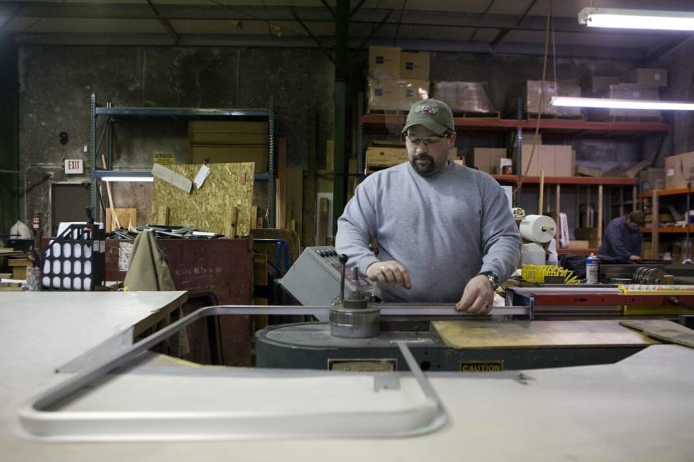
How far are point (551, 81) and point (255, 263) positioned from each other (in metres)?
4.22

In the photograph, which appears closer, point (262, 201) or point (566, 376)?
point (566, 376)

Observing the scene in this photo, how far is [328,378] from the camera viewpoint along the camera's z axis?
2.53 ft

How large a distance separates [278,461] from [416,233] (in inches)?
50.0

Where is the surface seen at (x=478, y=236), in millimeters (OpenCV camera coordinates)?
(519, 20, 1728)

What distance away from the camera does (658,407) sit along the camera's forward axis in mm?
677

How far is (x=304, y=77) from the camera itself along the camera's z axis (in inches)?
224

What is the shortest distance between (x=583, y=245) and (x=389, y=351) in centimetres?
513

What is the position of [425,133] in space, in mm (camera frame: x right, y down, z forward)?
(306, -380, 1691)

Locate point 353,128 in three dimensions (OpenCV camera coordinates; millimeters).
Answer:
(83, -1320, 5586)

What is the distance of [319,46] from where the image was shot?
559 centimetres

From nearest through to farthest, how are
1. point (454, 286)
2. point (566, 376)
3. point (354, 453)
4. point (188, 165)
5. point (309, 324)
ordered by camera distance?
point (354, 453), point (566, 376), point (309, 324), point (454, 286), point (188, 165)

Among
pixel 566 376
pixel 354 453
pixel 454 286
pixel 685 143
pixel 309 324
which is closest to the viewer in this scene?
pixel 354 453

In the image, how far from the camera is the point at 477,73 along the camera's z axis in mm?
5789

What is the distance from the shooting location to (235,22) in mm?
5238

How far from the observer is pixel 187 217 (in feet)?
14.2

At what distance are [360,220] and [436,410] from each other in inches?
47.5

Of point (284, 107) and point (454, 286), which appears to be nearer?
point (454, 286)

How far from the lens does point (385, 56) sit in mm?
5047

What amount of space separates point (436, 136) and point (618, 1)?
4.42m

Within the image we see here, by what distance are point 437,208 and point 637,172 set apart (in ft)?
16.7

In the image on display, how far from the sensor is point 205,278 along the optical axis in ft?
11.5
